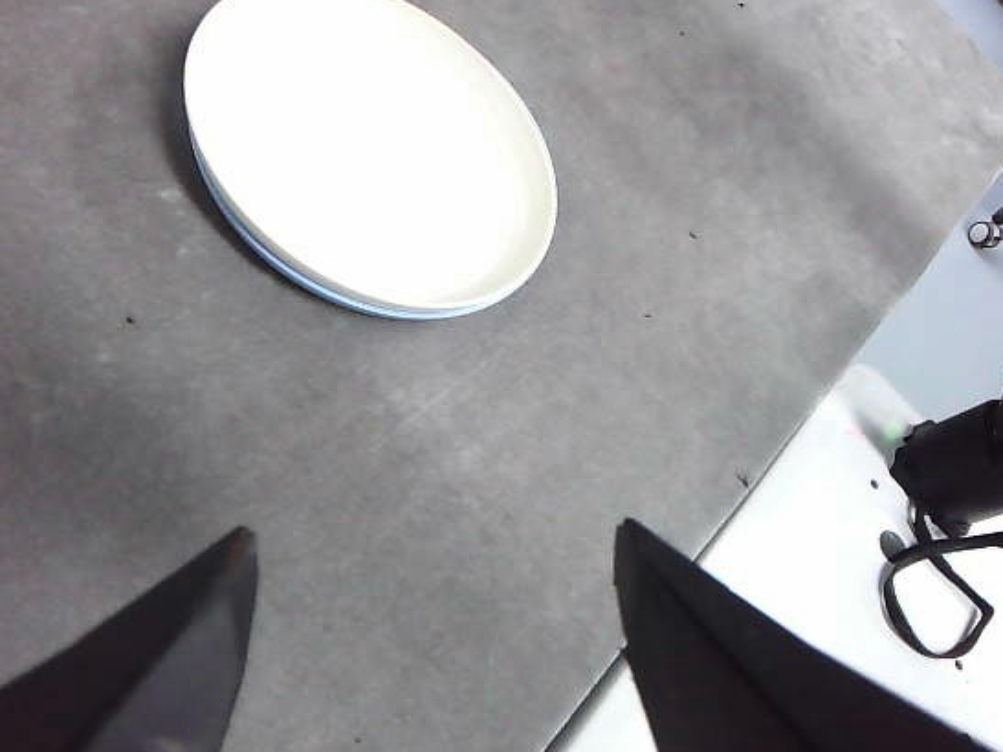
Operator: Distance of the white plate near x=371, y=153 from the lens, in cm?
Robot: 45.3 centimeters
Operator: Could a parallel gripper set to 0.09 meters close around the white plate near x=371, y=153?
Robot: no
